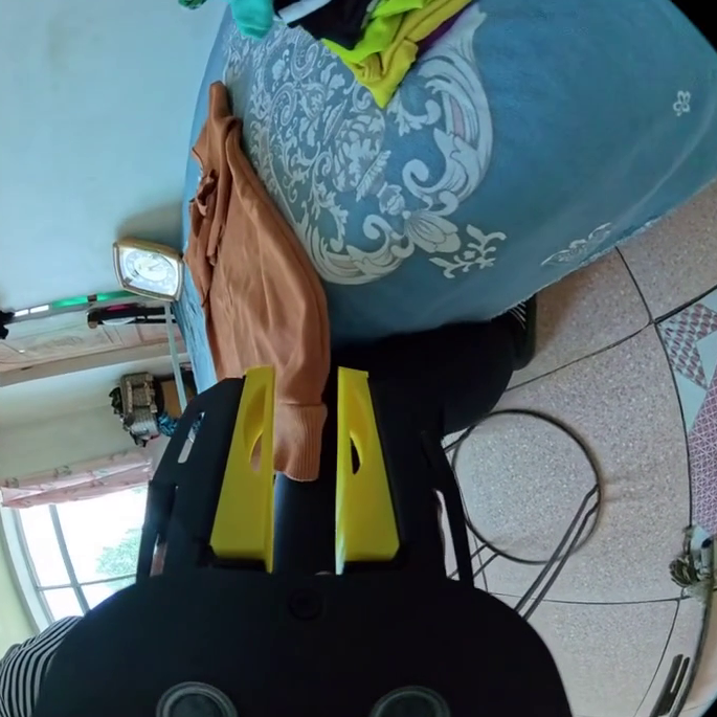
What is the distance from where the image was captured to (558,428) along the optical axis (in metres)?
0.79

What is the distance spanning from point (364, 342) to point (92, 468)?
14.693 feet

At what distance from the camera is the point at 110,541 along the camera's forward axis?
2652mm

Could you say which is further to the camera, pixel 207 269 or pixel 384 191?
pixel 207 269

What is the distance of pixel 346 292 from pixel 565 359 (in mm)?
751

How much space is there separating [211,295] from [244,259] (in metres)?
0.47

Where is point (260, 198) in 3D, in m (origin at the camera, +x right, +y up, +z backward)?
(-0.151, 0.265, -0.425)

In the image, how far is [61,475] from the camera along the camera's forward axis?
2.40 m

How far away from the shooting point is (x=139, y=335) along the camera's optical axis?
2397 millimetres

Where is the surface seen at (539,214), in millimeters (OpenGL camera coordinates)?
(160, 124, -217)

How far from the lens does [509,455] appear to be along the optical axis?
93.2 centimetres

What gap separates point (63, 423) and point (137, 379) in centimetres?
167.2

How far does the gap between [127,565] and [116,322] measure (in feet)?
12.12

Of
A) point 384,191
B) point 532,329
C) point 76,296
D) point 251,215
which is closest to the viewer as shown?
point 384,191

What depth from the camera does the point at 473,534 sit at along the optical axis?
1.03 m

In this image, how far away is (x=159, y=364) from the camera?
293.3 cm

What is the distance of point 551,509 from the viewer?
80.1 centimetres

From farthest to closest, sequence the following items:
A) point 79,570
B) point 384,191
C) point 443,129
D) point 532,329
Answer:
point 79,570 → point 532,329 → point 384,191 → point 443,129

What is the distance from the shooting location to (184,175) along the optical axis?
45.40 inches

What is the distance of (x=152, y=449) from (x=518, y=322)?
4.34 m

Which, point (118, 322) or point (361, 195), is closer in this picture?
point (361, 195)

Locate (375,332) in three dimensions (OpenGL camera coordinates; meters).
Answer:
(0.023, 0.036, -0.401)

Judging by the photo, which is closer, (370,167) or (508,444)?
(370,167)
